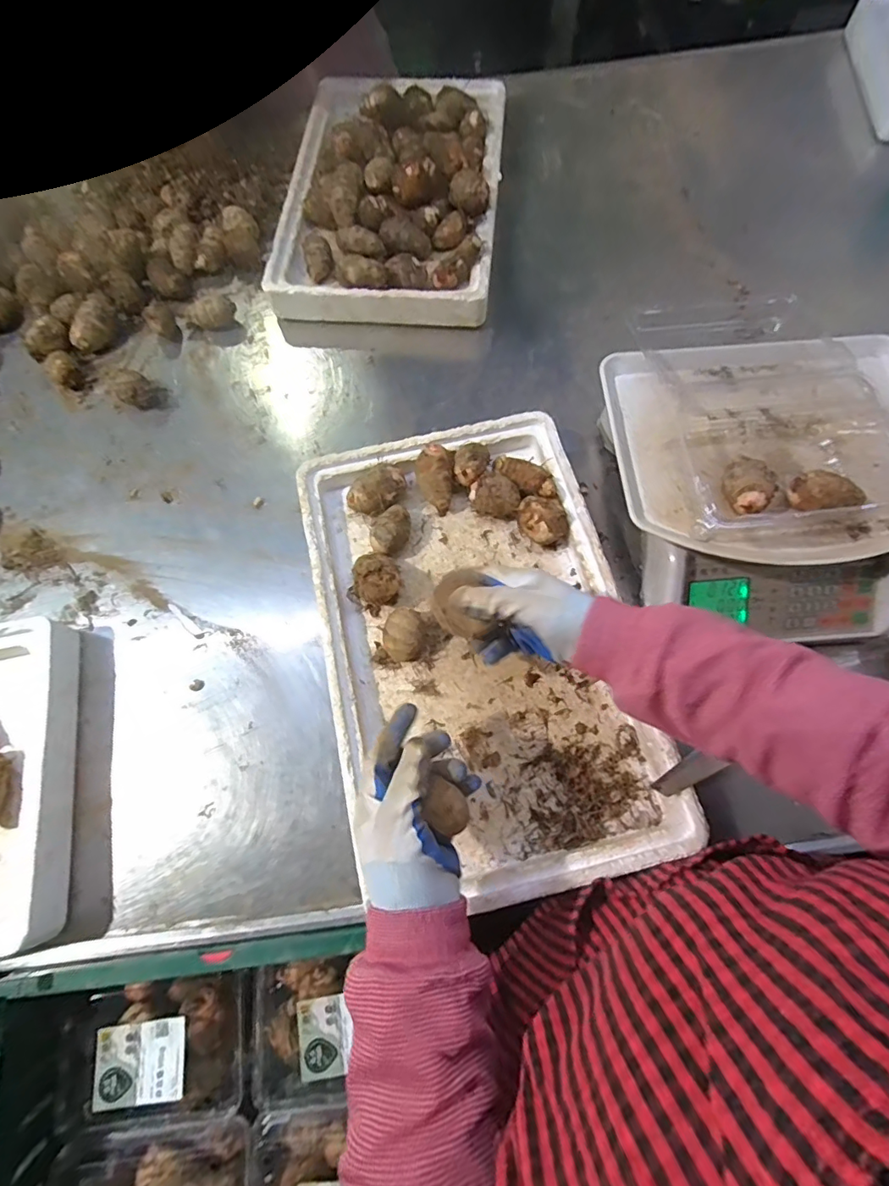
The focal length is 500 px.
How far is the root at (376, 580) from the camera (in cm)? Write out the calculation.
Edge pixels: (376, 553), (376, 608)
Physical span ≈ 5.7 cm
Span in the image = 608 - 553 = 55 px
Depth = focal length · physical span / span in the image = 500 · 5.7 / 55 = 51.8 cm
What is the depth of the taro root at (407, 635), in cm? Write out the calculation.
Edge pixels: (404, 606), (404, 663)
Physical span ≈ 5.6 cm
Span in the image = 663 - 606 = 57 px
Depth = focal length · physical span / span in the image = 500 · 5.6 / 57 = 49.1 cm
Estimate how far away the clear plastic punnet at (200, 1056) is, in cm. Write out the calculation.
Edge pixels: (59, 1056), (244, 1056)
Physical span ≈ 17.2 cm
Span in the image = 244 - 59 = 185 px
Depth = focal length · physical span / span in the image = 500 · 17.2 / 185 = 46.5 cm
